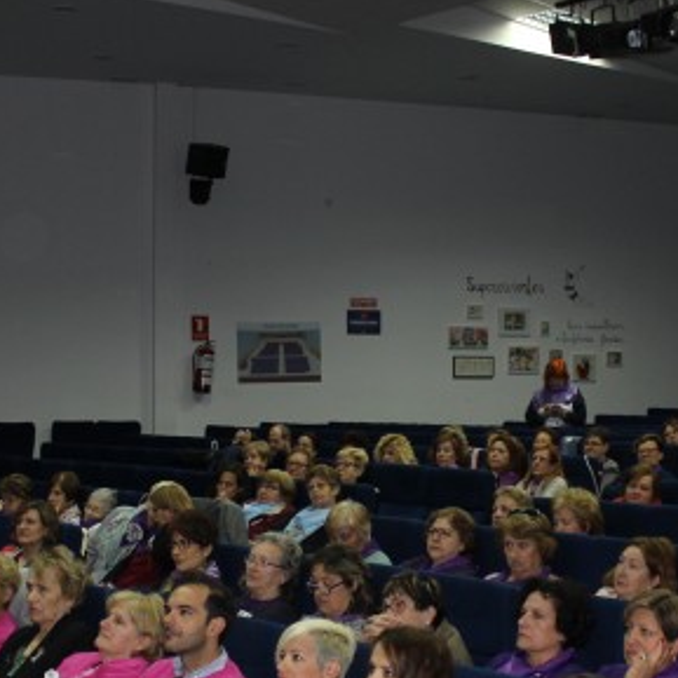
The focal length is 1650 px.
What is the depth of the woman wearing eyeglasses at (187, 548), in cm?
635.9
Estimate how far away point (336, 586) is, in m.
5.418
